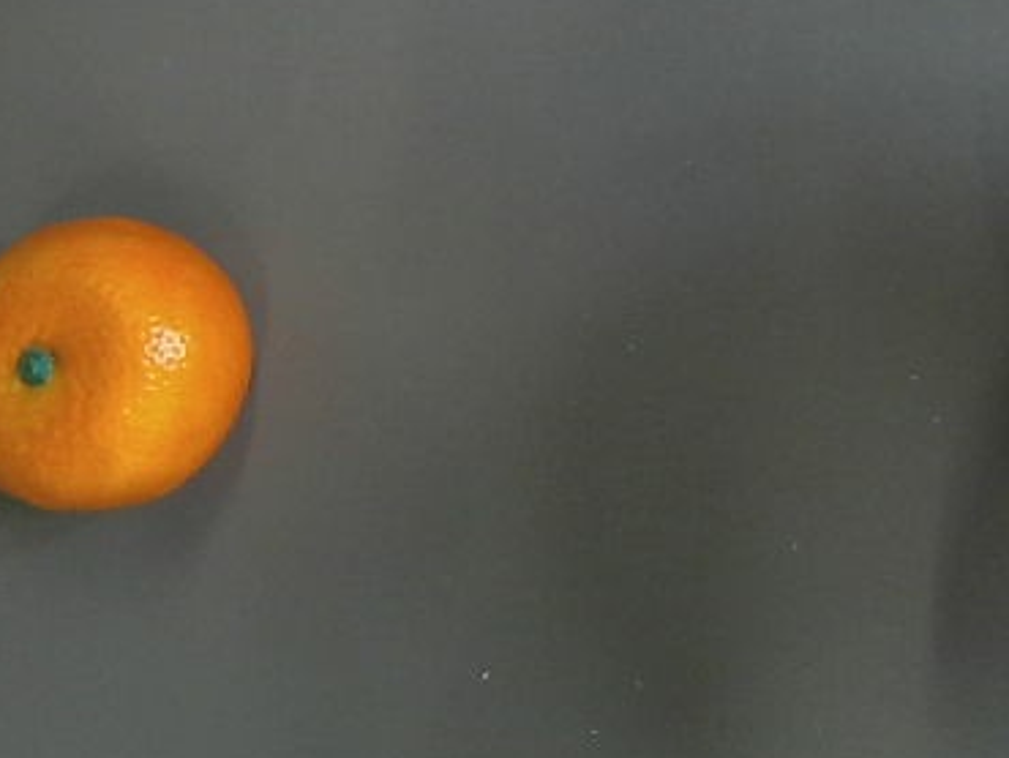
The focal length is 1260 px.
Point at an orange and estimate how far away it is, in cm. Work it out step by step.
Position in the image: (91, 355)
Opposite edges: (92, 219), (92, 508)
Apparent size = 508 - 219 = 289 px
Actual size ~ 7.0 cm
Distance from the camera = focal length * actual size / apparent size = 1260 * 7.0 / 289 = 30.5 cm
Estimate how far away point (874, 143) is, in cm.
34.2
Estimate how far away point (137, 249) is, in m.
0.311
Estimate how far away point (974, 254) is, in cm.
33.7
